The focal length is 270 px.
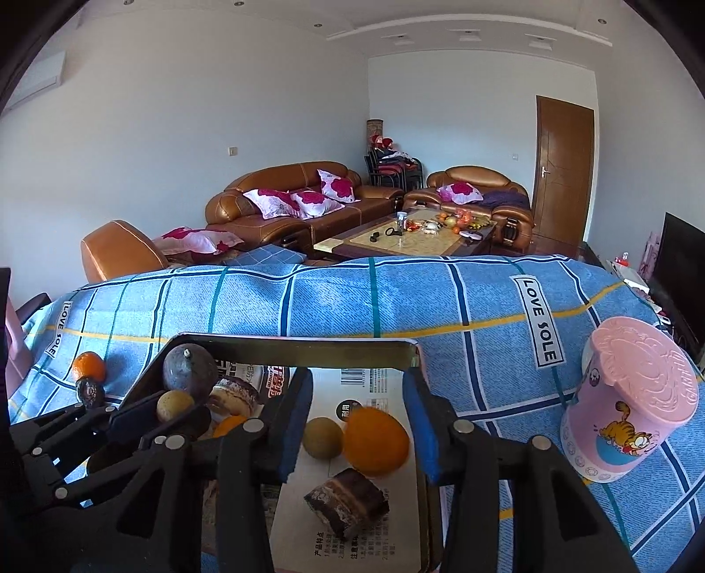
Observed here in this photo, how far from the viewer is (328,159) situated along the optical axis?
3253 mm

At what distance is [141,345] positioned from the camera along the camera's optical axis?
0.226 m

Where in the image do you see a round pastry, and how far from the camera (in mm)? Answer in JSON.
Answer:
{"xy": [235, 397], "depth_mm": 162}

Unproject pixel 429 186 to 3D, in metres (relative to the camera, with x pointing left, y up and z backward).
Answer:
(-1.017, 1.599, -3.378)

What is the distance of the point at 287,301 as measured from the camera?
0.237m

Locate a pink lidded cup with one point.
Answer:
[630, 406]

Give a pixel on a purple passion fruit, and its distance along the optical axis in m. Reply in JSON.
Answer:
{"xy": [190, 368], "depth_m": 0.164}

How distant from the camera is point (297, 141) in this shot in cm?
277.1

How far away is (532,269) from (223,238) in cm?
150.0

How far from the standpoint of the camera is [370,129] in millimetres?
3756

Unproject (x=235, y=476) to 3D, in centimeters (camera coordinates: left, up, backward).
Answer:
(3.0, -4.2, -5.2)

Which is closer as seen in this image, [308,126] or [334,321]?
[334,321]

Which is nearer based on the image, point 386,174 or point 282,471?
point 282,471

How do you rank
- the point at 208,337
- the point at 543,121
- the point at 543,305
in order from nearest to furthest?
the point at 208,337, the point at 543,305, the point at 543,121

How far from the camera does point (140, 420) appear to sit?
112 mm

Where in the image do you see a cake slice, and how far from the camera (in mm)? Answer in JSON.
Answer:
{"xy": [347, 503], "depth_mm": 99}

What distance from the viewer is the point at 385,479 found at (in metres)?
0.138

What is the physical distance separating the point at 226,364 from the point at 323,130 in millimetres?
3677

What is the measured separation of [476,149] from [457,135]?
13.99 inches

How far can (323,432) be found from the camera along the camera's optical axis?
5.88 inches

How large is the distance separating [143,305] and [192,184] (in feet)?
7.746
